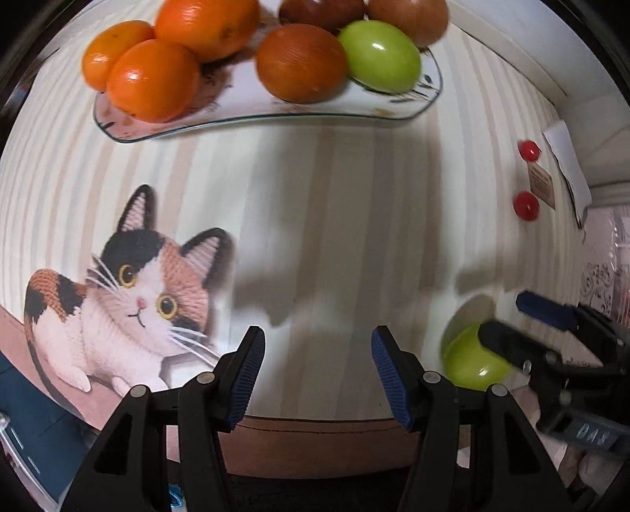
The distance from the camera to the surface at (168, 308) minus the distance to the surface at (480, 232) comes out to -0.032 meters.
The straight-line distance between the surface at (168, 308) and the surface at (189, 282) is 0.024 meters.
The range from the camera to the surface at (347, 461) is 0.158 meters.
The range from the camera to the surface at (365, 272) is 0.154 meters.
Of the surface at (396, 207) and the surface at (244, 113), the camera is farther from the surface at (396, 207).
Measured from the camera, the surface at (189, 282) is 0.138 meters away.
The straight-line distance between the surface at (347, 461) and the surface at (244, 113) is 0.276 meters.
